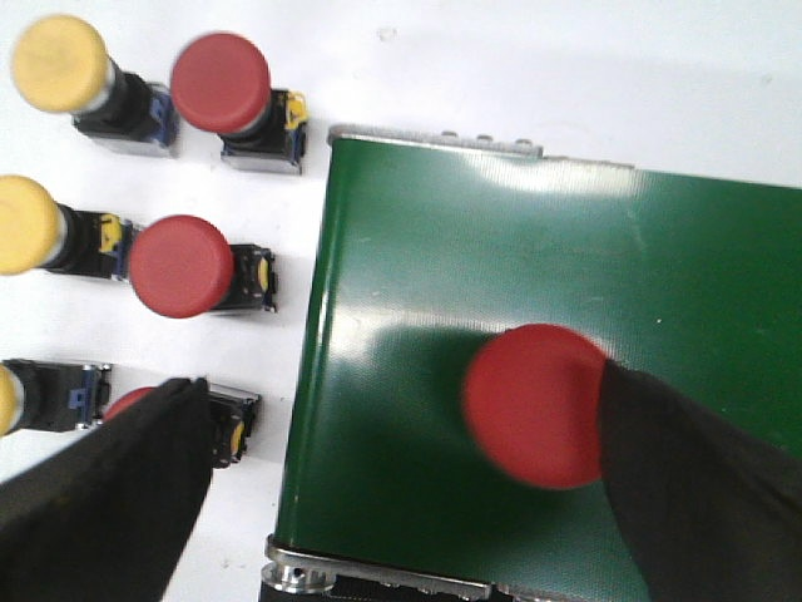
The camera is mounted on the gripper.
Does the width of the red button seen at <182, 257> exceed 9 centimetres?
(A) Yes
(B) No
(B) No
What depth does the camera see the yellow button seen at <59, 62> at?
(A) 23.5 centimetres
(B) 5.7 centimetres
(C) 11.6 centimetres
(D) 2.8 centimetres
(A) 23.5 centimetres
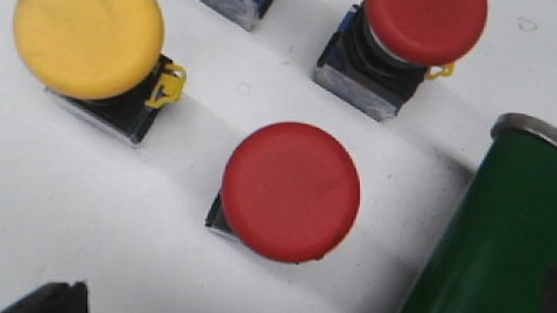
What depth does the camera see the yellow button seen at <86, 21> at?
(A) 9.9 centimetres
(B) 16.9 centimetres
(B) 16.9 centimetres
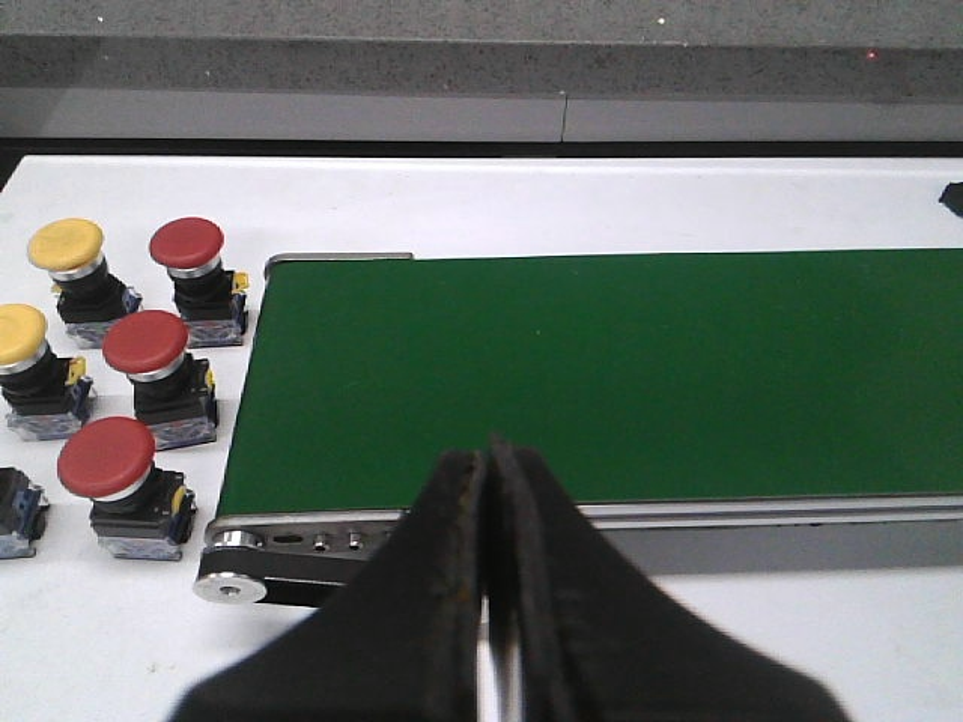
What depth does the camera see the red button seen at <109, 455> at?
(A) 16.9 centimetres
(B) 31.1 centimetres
(B) 31.1 centimetres
